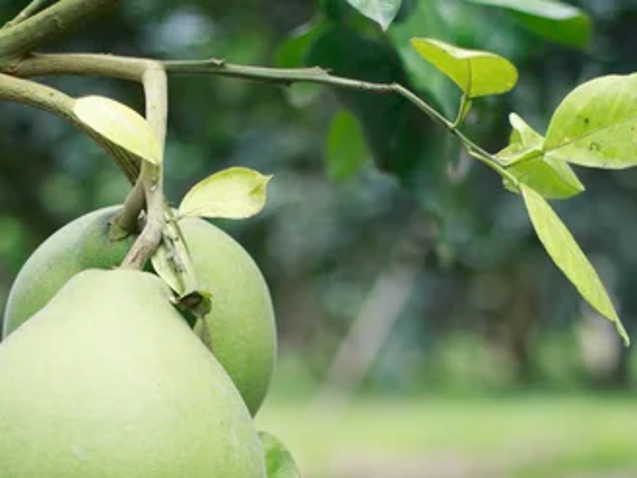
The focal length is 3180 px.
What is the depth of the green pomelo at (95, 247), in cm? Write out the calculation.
Edges: (19, 271), (277, 352)
Physical size ≈ 12.3 cm
Size in pixels = √((277 − 19)² + (352 − 271)²) = 270 px
Distance from the camera = focal length × physical size ÷ size in pixels = 3180 × 12.3 ÷ 270 = 144.9 cm
